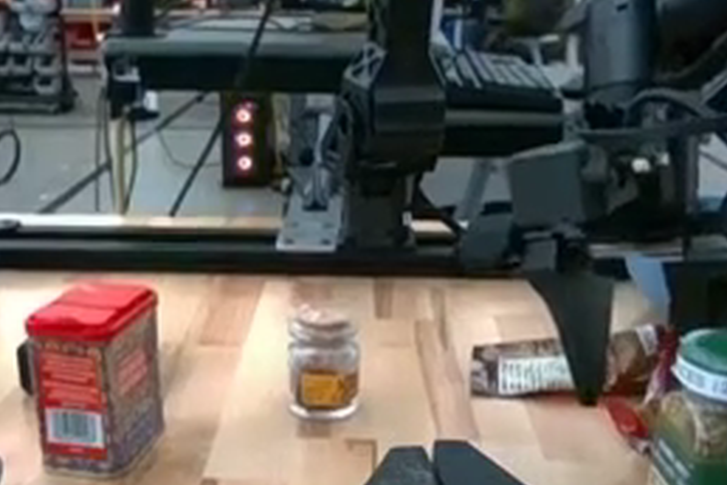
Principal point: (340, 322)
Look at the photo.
xyz of the small amber jar relative to the camera, in mm, axes x right, y down, z forward.
(-10, 5, 506)
